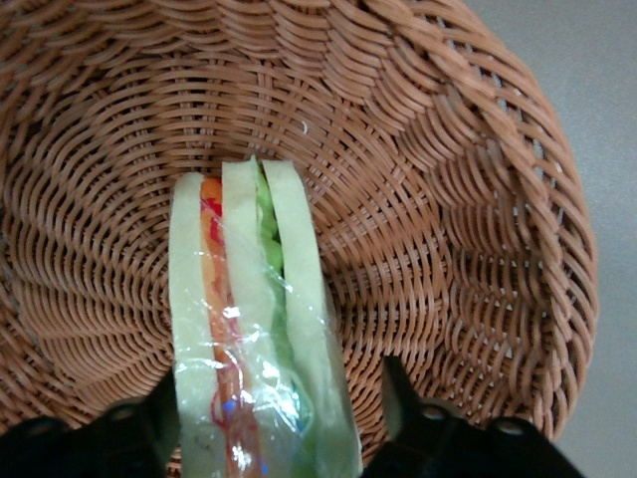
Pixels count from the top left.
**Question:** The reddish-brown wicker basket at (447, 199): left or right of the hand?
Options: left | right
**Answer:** right

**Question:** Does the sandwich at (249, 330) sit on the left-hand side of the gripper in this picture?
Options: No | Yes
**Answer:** Yes

